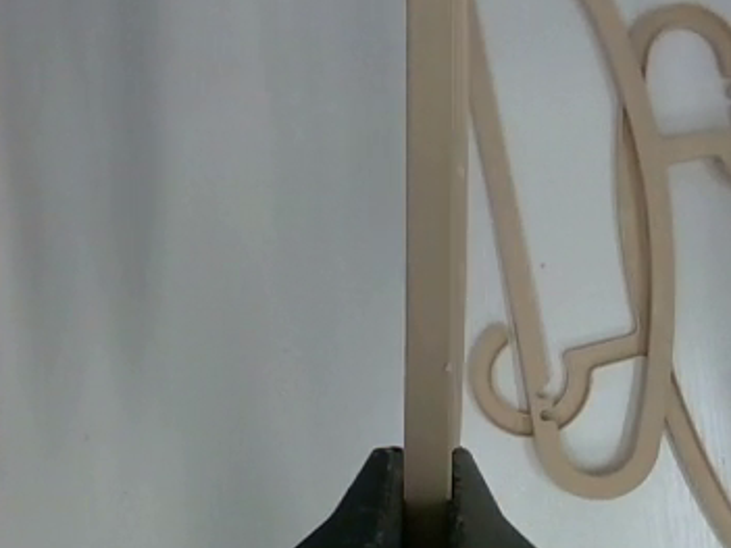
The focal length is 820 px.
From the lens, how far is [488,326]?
20.55 inches

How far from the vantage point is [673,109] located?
53.8 cm

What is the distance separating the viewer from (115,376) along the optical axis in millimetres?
528

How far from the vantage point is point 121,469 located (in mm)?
519

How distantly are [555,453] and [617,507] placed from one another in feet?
0.185

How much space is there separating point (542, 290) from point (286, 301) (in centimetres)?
16.6

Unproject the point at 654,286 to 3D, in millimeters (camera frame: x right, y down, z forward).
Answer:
(186, 8, 513)

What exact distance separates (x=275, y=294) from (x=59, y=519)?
7.85 inches

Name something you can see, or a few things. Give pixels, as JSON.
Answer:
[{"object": "held hanger", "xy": [434, 176]}]

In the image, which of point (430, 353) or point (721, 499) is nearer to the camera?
point (430, 353)

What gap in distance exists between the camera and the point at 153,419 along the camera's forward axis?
523 mm

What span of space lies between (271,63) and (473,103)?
0.134 m

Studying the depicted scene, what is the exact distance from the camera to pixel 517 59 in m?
0.545

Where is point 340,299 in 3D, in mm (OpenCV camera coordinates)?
(-15, 17, 529)

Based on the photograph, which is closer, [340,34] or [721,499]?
[721,499]

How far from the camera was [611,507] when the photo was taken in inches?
19.82

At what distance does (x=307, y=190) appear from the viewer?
1.769ft

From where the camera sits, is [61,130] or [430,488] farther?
[61,130]
